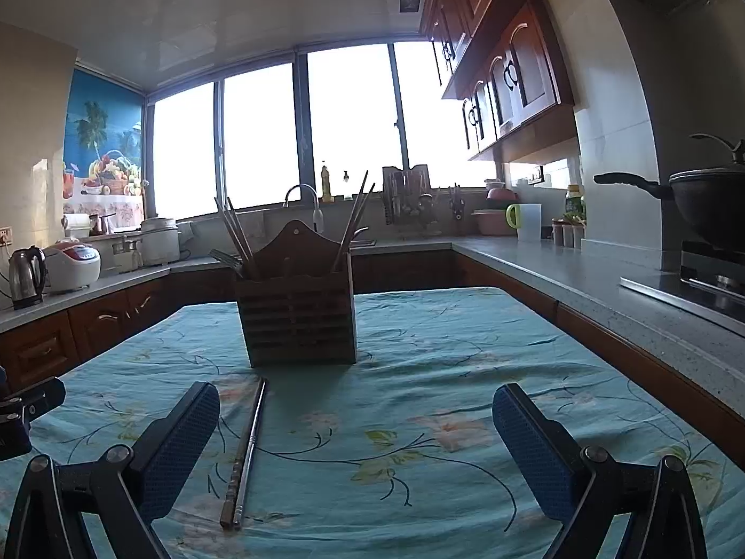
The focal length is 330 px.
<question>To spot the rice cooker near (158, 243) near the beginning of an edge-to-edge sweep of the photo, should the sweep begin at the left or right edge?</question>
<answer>left</answer>
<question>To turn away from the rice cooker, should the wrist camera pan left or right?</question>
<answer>right</answer>
